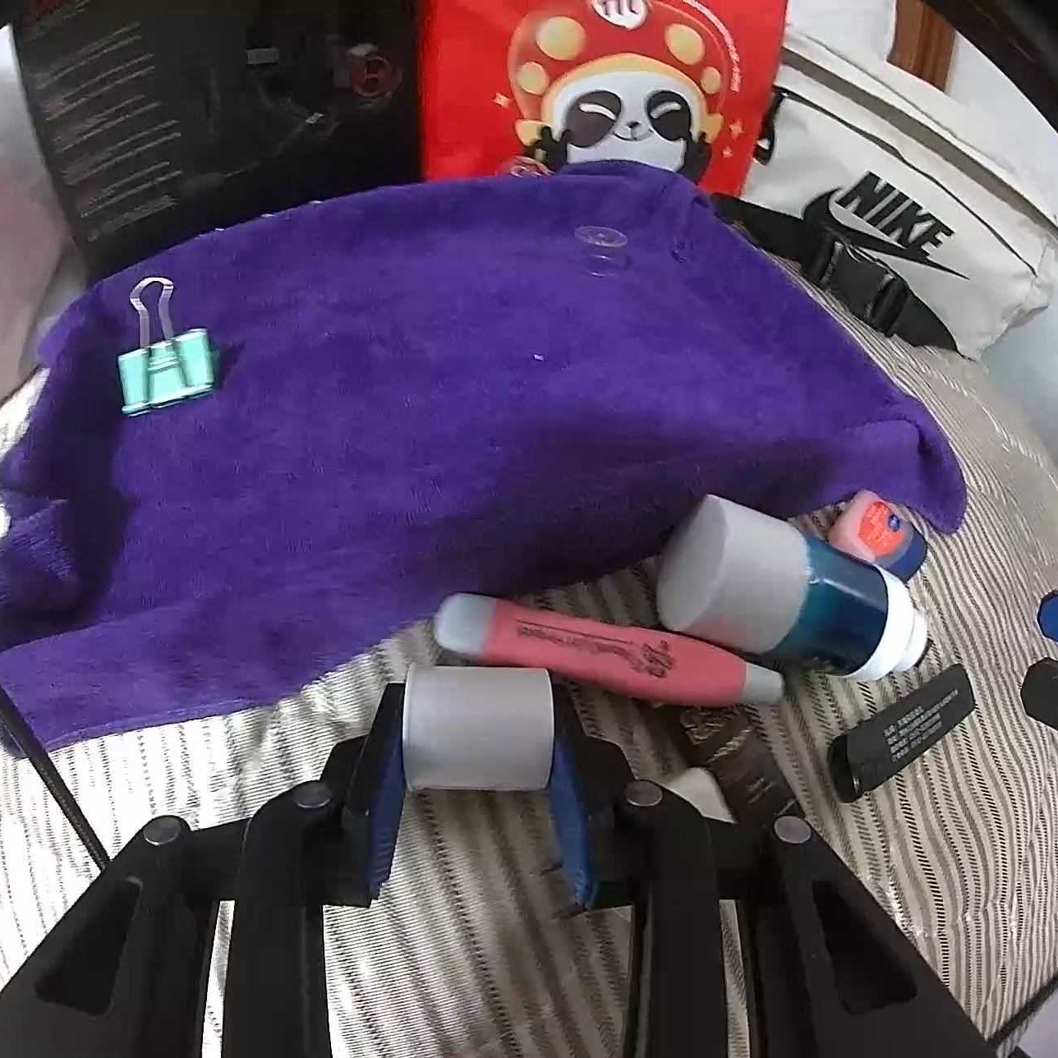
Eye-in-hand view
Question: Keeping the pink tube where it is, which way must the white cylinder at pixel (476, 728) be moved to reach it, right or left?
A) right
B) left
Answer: A)

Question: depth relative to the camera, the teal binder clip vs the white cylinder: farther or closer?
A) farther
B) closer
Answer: A)

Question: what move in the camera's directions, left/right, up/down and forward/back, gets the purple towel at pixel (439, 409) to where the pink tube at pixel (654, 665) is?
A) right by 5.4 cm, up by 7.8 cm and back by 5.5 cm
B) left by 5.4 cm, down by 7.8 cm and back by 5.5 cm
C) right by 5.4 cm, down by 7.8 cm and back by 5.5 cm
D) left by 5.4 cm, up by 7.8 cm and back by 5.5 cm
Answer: C)

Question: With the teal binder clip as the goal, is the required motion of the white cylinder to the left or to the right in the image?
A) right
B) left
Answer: B)

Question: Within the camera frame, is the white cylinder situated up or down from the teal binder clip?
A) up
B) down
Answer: B)

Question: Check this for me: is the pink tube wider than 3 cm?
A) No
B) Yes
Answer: A)

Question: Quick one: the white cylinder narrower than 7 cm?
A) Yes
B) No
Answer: A)

